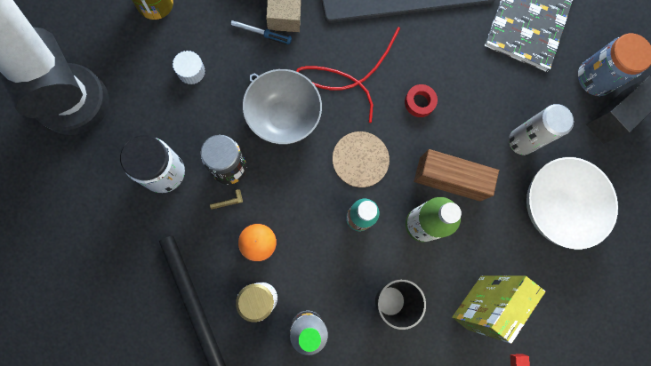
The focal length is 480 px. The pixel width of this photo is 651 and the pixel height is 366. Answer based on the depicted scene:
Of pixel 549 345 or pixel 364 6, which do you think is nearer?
pixel 549 345

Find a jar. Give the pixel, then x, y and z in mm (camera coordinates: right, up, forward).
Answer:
(223,159), at (-154, 36, 733)

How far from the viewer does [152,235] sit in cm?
81.6

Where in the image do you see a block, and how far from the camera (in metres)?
(456, 175), 0.801 metres

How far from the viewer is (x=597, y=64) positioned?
33.62 inches

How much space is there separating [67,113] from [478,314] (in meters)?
0.736

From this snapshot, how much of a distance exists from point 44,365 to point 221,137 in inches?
18.06

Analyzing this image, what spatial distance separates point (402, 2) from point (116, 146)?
1.922ft

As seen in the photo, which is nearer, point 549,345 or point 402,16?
point 549,345

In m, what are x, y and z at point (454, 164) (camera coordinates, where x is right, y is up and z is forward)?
(0.220, 0.031, 0.804)

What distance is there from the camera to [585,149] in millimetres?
892

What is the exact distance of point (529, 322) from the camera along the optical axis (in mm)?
824

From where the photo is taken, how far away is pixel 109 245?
0.809 metres

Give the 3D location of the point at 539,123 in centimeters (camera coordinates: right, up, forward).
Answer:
(35.0, 9.7, 76.9)

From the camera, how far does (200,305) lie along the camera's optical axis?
0.782 m

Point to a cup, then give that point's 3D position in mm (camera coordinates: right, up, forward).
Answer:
(401, 304), at (131, -209, 813)

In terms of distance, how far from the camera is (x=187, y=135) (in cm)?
85.2

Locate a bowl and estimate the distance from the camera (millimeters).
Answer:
(572,203), 865 millimeters

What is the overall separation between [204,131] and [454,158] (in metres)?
0.437

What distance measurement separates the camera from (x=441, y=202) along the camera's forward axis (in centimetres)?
72.2
